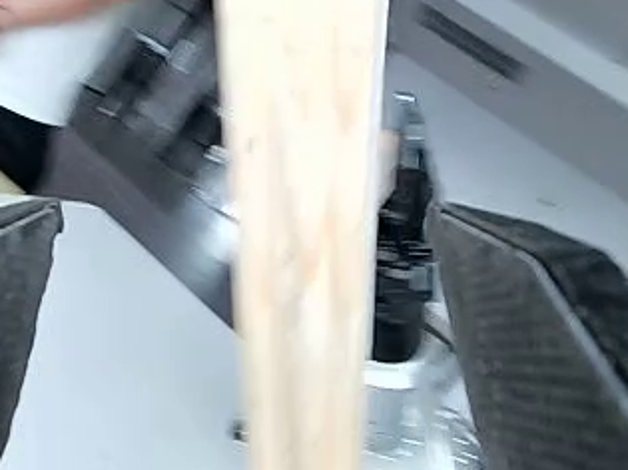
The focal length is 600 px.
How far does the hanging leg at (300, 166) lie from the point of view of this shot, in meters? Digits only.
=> 0.16
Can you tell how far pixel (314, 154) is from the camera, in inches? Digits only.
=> 6
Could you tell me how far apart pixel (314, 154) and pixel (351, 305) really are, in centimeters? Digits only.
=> 4
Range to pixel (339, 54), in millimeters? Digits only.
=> 150
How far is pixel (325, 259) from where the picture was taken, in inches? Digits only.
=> 7
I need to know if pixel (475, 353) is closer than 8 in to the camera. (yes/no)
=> yes
